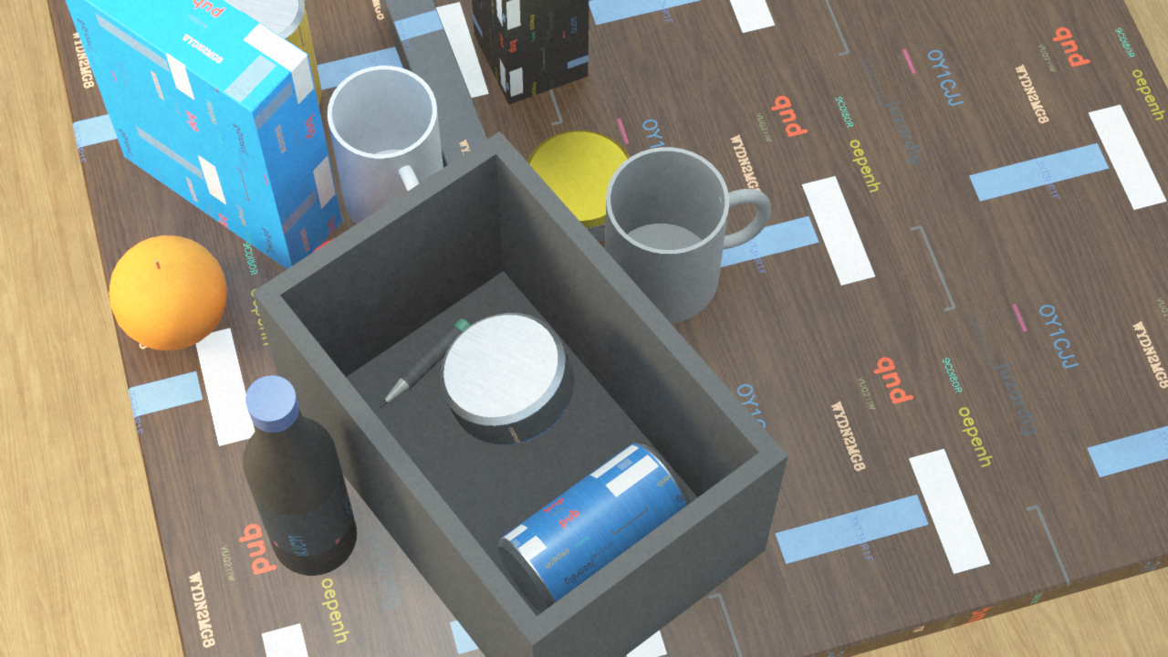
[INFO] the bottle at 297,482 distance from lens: 1.27 meters
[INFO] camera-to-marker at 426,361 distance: 1.46 meters
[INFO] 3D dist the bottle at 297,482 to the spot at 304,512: 0.04 meters
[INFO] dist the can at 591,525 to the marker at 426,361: 0.20 meters
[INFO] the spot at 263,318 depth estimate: 1.34 meters
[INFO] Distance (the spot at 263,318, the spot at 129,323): 0.14 meters
